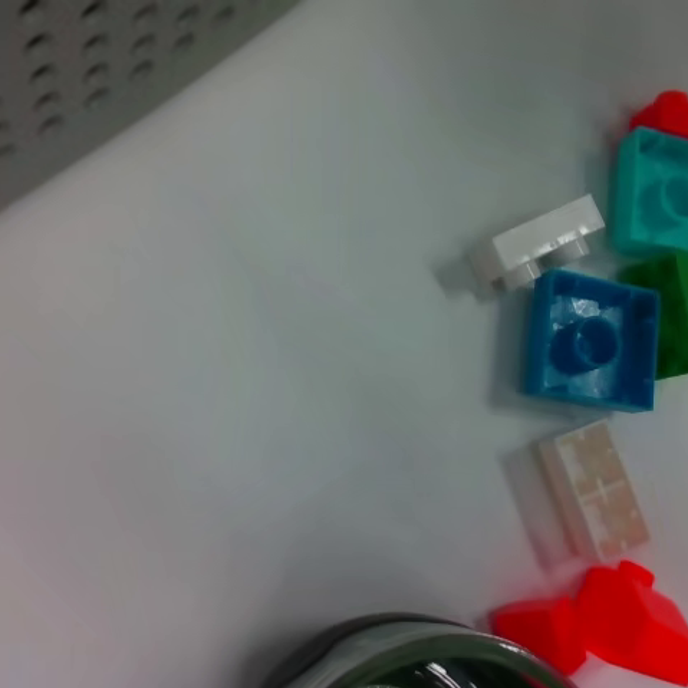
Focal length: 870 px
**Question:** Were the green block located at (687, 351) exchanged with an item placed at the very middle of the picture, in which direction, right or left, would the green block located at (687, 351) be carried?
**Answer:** Left

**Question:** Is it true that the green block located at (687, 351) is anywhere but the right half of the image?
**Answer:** No

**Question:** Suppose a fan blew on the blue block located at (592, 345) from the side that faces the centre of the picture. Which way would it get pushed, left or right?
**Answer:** Right

